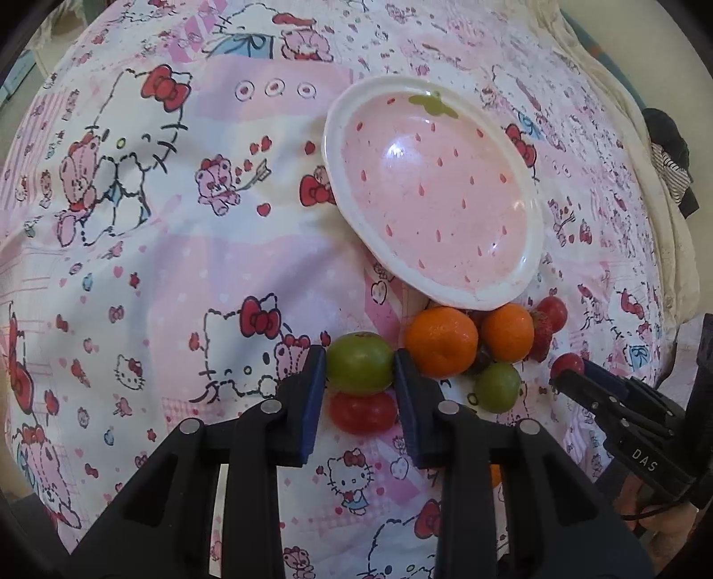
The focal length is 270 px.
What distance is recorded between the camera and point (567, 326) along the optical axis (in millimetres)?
211

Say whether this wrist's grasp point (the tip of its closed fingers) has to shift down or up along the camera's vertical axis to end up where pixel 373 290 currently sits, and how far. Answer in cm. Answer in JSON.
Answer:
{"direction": "up", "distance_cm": 3.2}

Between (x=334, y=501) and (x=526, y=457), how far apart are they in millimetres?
105

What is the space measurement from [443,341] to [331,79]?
196mm

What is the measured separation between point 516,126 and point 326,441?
1.063ft

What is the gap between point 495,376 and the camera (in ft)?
0.48

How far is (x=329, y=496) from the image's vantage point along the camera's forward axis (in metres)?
0.11

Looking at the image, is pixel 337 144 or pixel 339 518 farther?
pixel 337 144

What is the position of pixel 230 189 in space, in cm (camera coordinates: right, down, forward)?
(-7.7, -5.8, 14.5)

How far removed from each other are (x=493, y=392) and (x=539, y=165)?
24.6cm

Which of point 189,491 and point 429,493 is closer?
point 189,491

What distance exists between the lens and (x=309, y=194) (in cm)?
15.6

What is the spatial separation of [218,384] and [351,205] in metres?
0.12

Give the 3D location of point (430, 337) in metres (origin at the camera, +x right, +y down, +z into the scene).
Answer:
(0.039, 0.028, 0.143)

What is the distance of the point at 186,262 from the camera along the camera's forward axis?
11.4 centimetres

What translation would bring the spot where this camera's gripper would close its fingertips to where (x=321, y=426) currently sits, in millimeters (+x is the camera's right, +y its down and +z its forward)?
(-20, 42, 5)

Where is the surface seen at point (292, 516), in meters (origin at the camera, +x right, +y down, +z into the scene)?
(-0.034, 0.119, 0.101)

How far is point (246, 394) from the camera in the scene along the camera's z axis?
0.401 feet

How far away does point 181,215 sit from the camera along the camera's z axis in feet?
0.41

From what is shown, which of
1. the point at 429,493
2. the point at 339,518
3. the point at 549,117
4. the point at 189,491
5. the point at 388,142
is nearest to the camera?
the point at 189,491

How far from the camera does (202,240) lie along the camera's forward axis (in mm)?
121

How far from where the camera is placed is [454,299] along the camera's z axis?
15.5 cm

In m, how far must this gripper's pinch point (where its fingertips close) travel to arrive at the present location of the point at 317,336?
0.03

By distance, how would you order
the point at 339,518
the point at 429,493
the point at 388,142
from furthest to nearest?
the point at 388,142, the point at 429,493, the point at 339,518

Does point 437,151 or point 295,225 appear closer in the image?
point 295,225

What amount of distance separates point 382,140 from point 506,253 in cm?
13.4

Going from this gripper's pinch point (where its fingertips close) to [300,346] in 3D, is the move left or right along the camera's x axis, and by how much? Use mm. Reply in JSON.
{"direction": "left", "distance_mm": 29}
